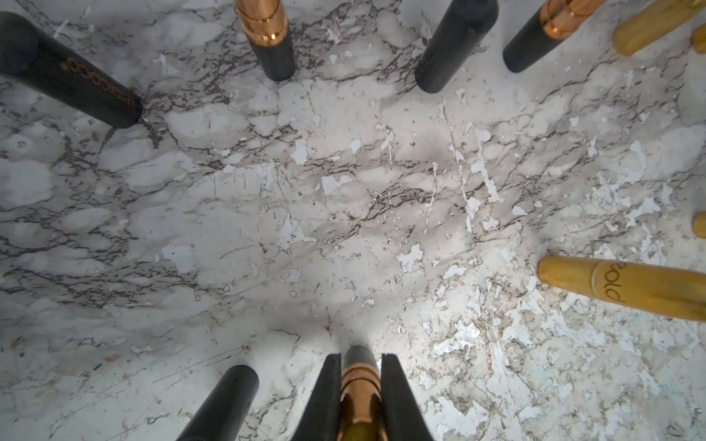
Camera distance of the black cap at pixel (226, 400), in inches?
About 4.3 in from the camera.
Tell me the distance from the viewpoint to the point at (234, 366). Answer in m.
It's roughly 0.132 m from the lens.
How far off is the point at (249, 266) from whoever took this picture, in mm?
I'd estimate 134 mm.
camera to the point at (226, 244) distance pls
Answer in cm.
Depth: 13.3 cm.
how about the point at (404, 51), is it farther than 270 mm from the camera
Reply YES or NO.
NO.
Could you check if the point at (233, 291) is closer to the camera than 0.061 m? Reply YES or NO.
NO.
